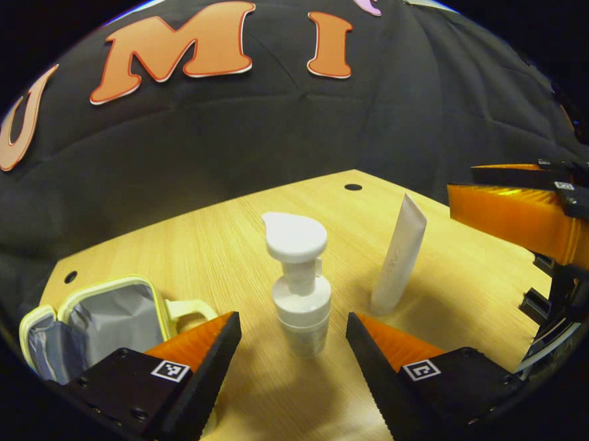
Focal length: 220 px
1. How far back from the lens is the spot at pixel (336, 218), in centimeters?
43.5 centimeters
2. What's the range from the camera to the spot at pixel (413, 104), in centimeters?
47.7 centimeters
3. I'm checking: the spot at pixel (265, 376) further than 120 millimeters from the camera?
Yes
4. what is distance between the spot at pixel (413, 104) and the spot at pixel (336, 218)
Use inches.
19.3 inches
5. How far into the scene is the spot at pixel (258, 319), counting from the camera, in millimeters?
237 millimeters
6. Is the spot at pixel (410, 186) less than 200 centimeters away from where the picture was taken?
Yes
